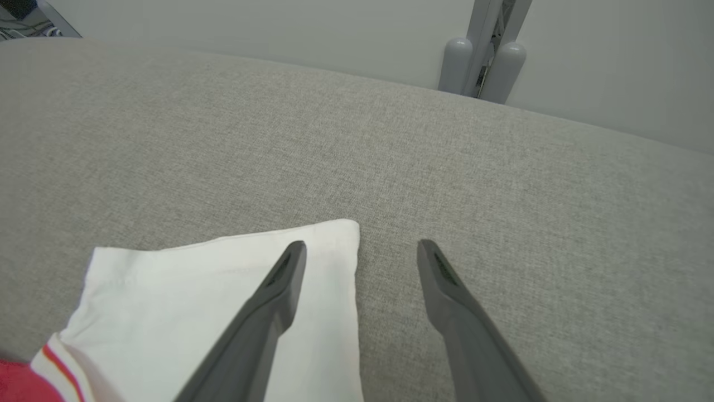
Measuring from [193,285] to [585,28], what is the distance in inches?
18.52

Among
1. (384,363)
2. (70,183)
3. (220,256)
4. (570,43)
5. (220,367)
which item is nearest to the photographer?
(220,367)

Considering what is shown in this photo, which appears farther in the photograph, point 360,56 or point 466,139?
point 360,56

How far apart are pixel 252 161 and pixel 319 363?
122mm

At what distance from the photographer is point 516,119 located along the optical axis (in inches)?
7.69

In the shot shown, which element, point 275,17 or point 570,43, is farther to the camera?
point 275,17

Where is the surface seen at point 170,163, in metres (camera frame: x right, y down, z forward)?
(-0.122, -0.025, 0.179)

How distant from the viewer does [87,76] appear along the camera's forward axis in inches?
9.61

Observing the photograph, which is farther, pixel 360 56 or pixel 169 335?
pixel 360 56

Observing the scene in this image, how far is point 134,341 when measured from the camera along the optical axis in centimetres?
12.5

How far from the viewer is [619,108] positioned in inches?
14.99

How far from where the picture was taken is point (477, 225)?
15.1cm

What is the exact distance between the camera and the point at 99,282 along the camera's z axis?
13.9 cm

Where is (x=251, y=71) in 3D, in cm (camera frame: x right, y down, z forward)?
(-8.7, -10.9, 22.8)

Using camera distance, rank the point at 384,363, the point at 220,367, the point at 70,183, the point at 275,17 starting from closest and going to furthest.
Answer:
the point at 220,367 → the point at 384,363 → the point at 70,183 → the point at 275,17

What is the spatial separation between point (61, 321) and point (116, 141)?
123mm

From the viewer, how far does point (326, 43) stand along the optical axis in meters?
0.450

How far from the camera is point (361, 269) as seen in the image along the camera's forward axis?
14.0cm

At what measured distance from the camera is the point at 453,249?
14.4 centimetres

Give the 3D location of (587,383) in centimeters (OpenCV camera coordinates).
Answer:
(10.1, 8.0, 11.6)

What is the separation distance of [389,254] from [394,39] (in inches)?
15.03

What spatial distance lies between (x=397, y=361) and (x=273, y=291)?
74 mm

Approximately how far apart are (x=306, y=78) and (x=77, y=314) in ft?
0.674
